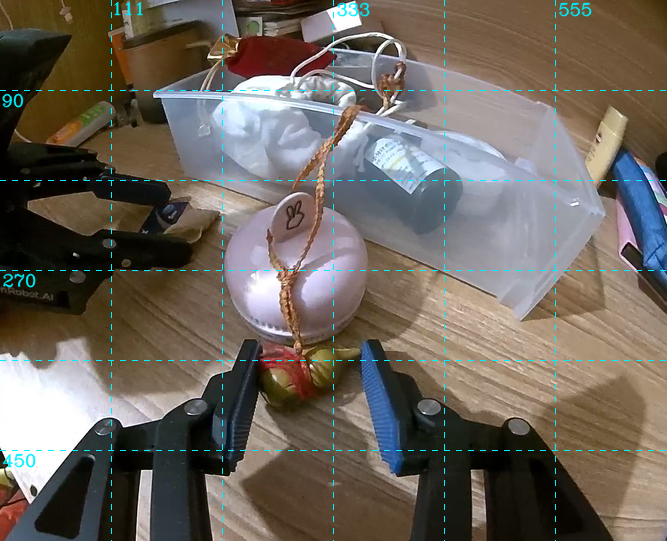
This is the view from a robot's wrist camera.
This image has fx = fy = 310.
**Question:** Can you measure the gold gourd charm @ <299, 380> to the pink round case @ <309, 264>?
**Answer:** approximately 42 mm

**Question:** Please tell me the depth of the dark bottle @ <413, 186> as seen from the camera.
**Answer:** approximately 130 mm

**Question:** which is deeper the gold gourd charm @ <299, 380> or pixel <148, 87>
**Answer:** pixel <148, 87>

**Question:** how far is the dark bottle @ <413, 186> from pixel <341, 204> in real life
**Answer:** approximately 45 mm

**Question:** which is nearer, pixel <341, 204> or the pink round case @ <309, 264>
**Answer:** the pink round case @ <309, 264>

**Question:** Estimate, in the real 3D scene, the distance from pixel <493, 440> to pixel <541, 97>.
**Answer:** approximately 360 mm

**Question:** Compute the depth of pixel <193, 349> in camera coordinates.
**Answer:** approximately 125 mm

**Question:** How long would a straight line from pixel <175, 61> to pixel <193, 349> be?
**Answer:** approximately 296 mm

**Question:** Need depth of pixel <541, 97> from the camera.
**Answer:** approximately 247 mm

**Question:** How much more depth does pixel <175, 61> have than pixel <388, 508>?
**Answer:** approximately 147 mm

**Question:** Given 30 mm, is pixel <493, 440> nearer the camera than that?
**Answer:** no

